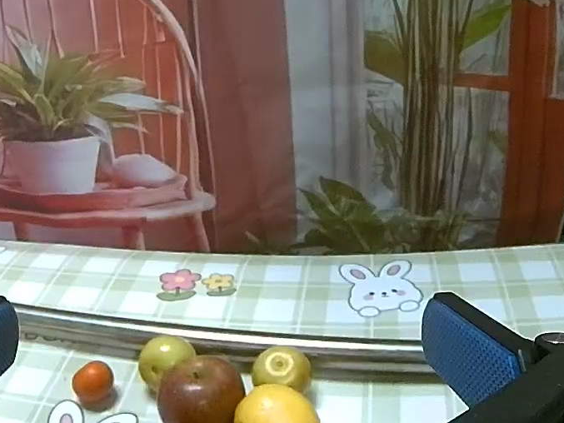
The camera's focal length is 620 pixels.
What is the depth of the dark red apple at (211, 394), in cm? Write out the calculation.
Actual size ≈ 5.9 cm
Endpoints: (160, 386), (242, 400)
Size in pixels = √((242 - 160)² + (400 - 386)²) = 83 px
Depth = focal length × actual size / size in pixels = 620 × 5.9 / 83 = 44.1 cm
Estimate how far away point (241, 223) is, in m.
0.868
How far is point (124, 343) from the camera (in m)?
0.525
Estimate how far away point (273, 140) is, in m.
0.809
